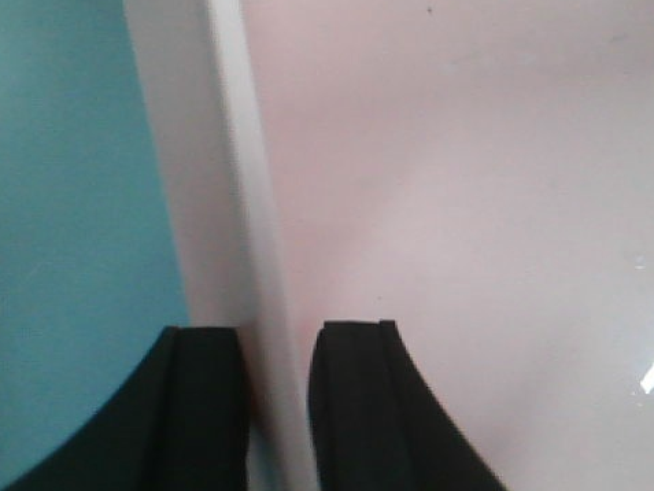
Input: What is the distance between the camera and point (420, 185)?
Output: 21.6 cm
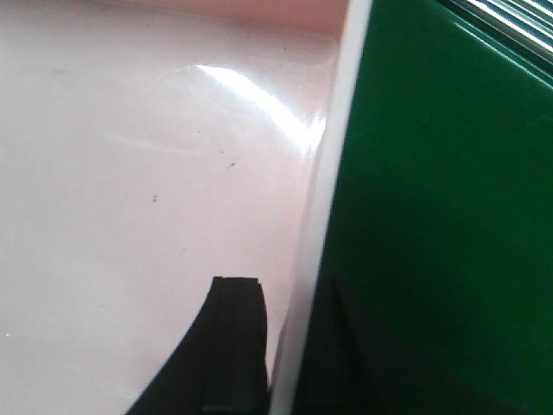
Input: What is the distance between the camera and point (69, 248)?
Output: 20.3 cm
